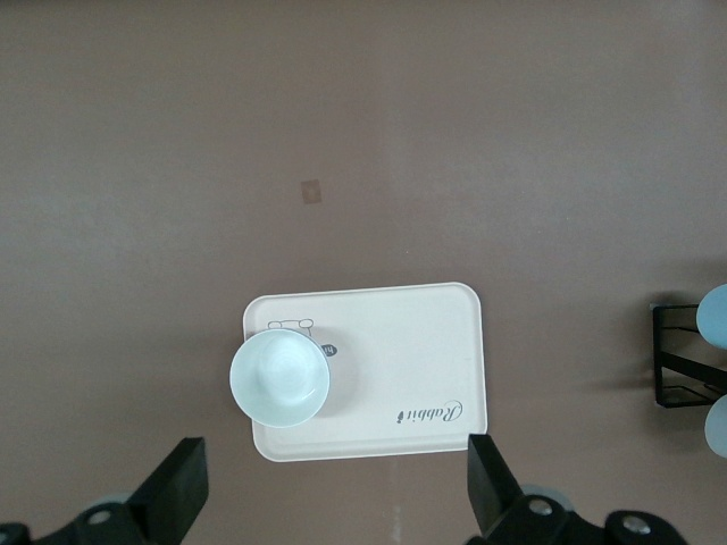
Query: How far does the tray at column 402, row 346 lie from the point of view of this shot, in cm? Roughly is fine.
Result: 57
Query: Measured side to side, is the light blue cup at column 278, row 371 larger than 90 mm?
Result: yes
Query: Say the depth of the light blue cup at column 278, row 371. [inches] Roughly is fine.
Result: 22
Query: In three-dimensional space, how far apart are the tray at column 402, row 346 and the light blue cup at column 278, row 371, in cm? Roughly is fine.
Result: 16
